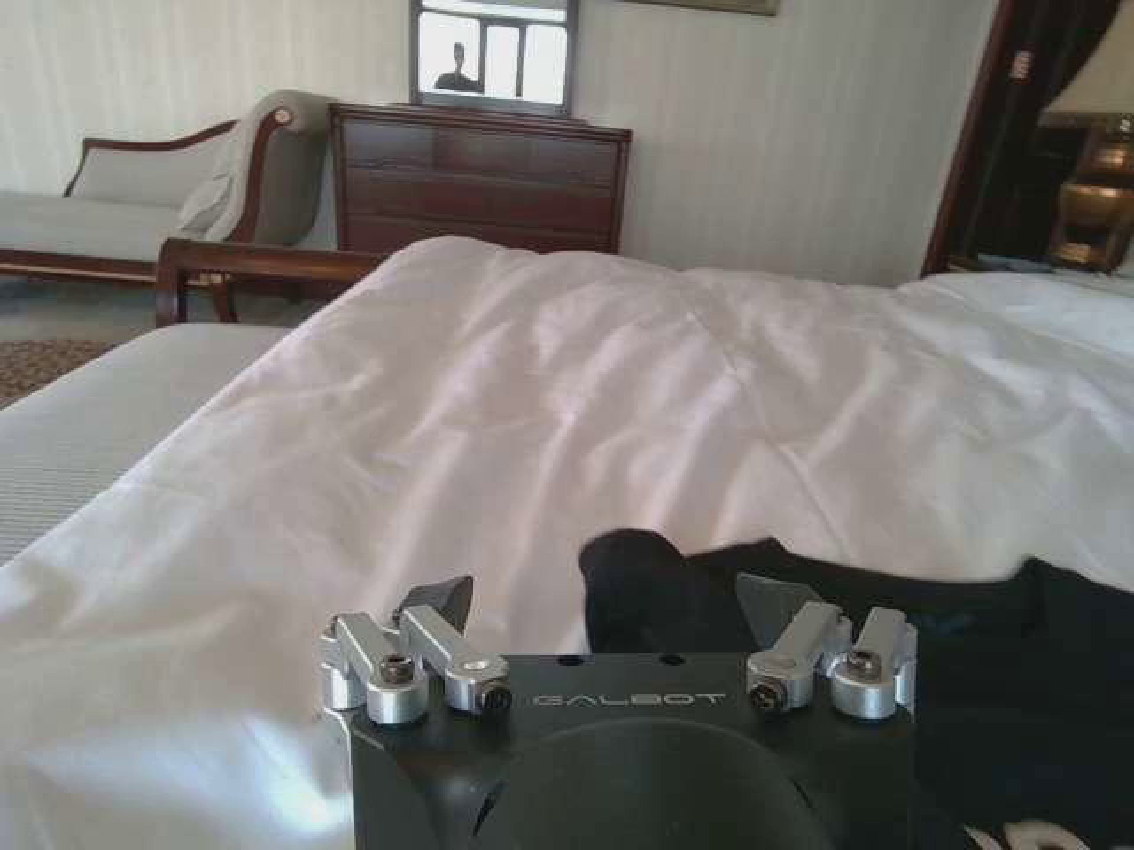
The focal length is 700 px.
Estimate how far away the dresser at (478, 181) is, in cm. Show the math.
Real span ≈ 114.1 cm
Edge pixels: (335, 178), (624, 185)
Apparent span = √((624 - 335)² + (185 - 178)²) = 289 px
Depth = focal length · real span / apparent span = 700 · 114.1 / 289 = 276.4 cm
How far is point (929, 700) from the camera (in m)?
0.328
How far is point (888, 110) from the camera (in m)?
3.176
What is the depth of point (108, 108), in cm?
304.2
